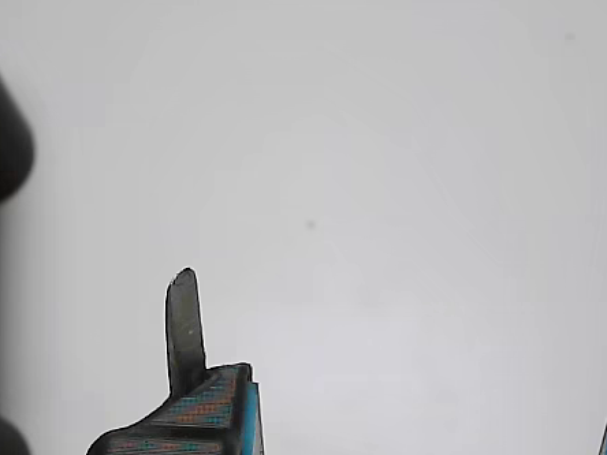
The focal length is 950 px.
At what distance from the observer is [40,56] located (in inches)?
13.67

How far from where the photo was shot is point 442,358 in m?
0.285

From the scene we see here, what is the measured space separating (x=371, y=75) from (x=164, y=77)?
2.95 inches

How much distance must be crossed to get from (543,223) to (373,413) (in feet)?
0.274

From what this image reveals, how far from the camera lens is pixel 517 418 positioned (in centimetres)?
27.5

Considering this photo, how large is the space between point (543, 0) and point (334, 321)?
149 millimetres

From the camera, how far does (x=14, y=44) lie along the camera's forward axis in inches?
13.82

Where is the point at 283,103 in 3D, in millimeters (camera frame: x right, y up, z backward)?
(-7, 43, -329)

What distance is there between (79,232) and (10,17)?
0.350 feet

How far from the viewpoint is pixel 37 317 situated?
0.302 metres

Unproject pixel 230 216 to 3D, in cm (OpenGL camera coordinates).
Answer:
(-2.4, 0.4, -31.2)

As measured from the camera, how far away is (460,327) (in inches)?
11.39

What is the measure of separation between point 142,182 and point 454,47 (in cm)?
12.1

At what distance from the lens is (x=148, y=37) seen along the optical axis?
0.346 m

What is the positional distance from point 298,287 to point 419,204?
0.158 ft

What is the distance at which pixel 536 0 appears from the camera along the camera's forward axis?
1.117 feet

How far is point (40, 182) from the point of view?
0.324 meters

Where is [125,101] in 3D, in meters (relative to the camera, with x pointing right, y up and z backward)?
(-0.065, 0.045, -0.335)
